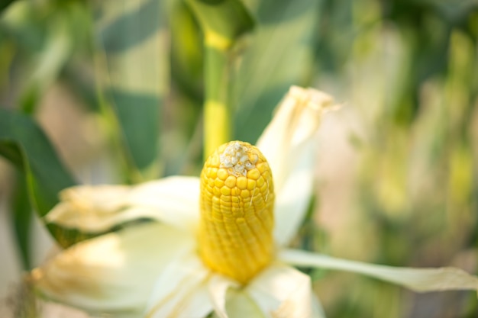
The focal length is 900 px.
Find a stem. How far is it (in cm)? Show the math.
Location: (216, 97)
Edge pixels: (211, 152), (218, 46)
Span in pixels = sqrt((218 - 211)**2 + (152 - 46)**2) = 106 px
Physical span ~ 8.7 cm
Depth = focal length * physical span / span in pixels = 900 * 8.7 / 106 = 73.9 cm
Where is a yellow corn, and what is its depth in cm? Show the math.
Location: (237, 211)
Edge pixels: (237, 141), (237, 280)
Span in pixels = 280 - 141 = 139 px
Physical span ~ 9.7 cm
Depth = focal length * physical span / span in pixels = 900 * 9.7 / 139 = 62.8 cm
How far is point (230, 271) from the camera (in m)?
0.676
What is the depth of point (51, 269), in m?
0.676
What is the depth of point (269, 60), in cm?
85.6
